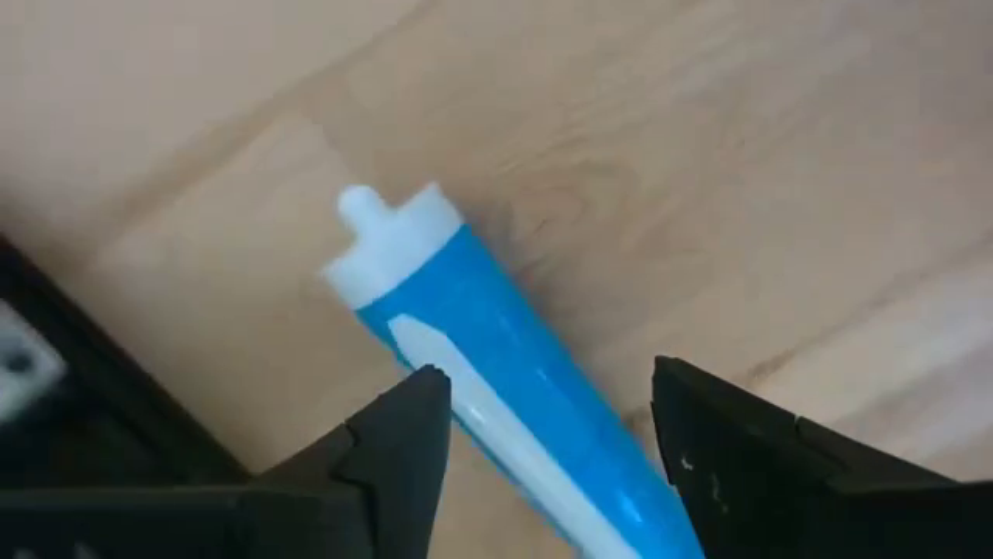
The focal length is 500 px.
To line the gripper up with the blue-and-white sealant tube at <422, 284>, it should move 0.035 m left and 0.001 m up.
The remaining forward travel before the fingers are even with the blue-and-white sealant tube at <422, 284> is 0.054 m.
